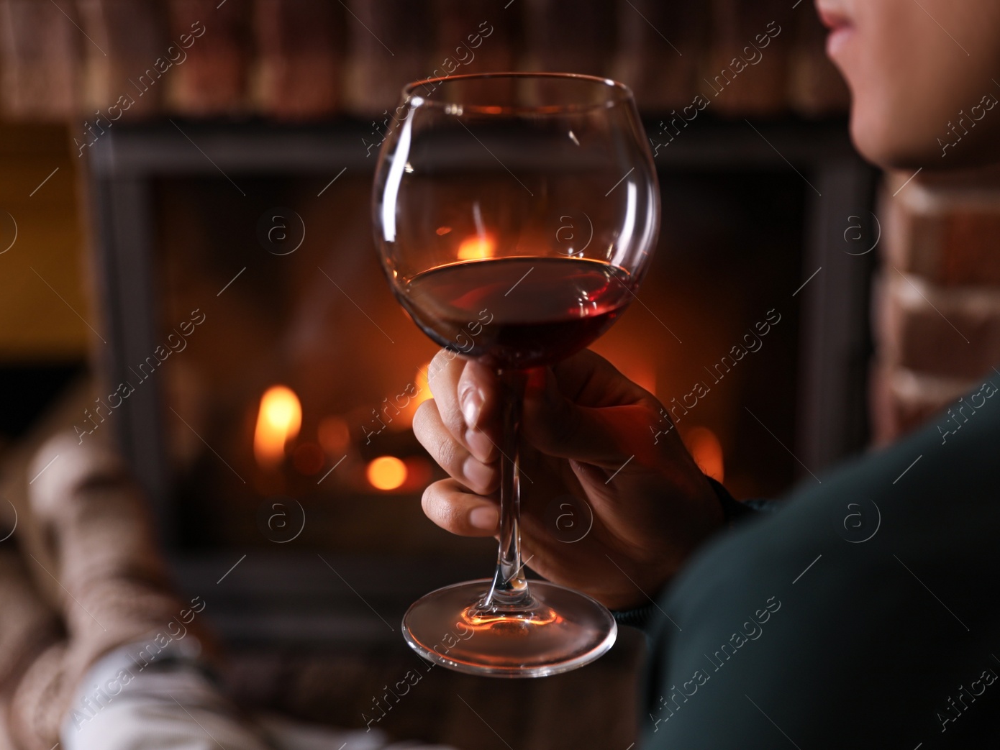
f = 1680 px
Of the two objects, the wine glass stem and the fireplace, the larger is the fireplace.
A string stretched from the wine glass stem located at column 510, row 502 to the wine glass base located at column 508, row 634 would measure 4.7 centimeters.
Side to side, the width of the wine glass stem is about 0.7 centimeters.
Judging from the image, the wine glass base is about 7.6 centimeters long.
